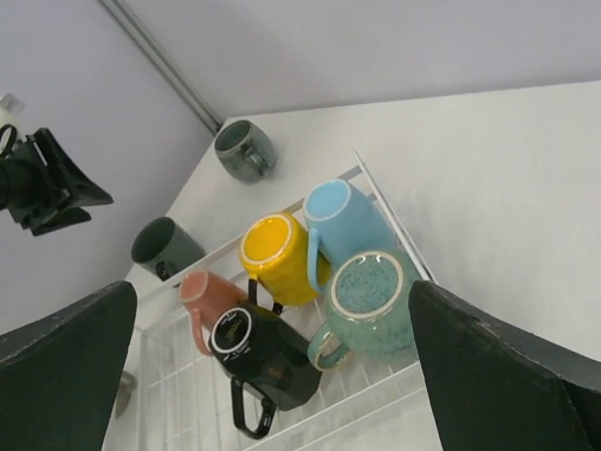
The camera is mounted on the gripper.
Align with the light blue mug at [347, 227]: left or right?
right
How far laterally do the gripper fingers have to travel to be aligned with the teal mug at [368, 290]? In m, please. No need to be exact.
right by 0.08
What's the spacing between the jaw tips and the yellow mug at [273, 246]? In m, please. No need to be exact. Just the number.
0.37
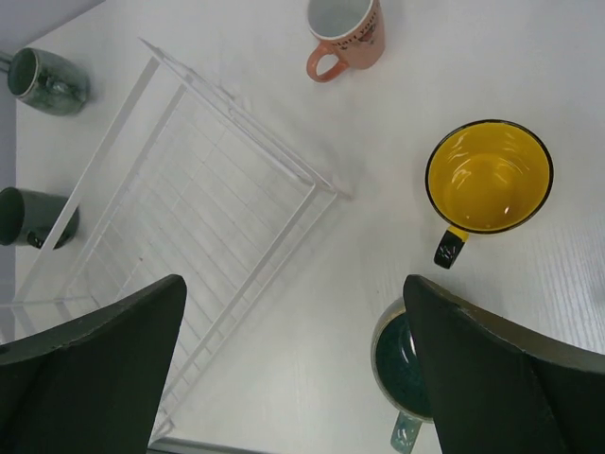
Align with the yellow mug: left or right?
right
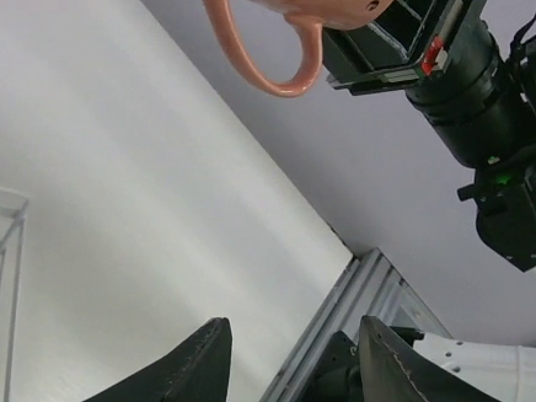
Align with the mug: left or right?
right
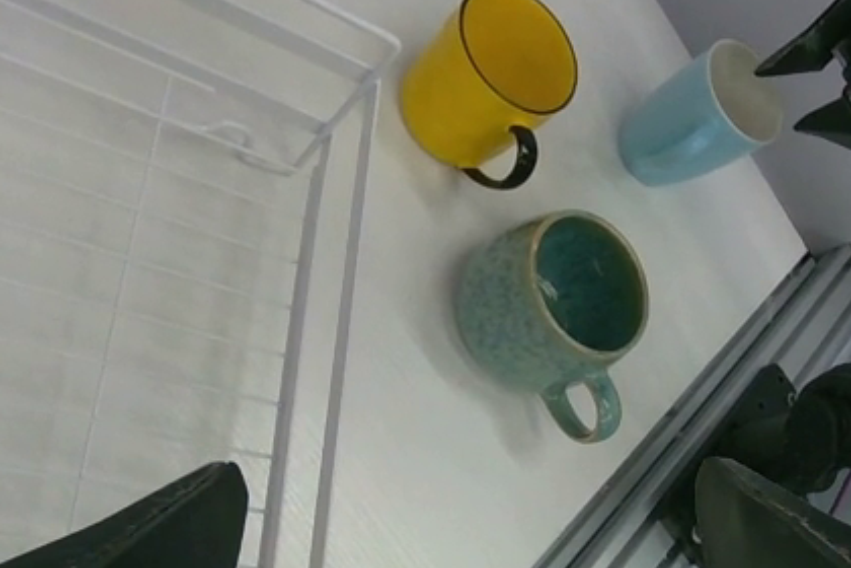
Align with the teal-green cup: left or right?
right
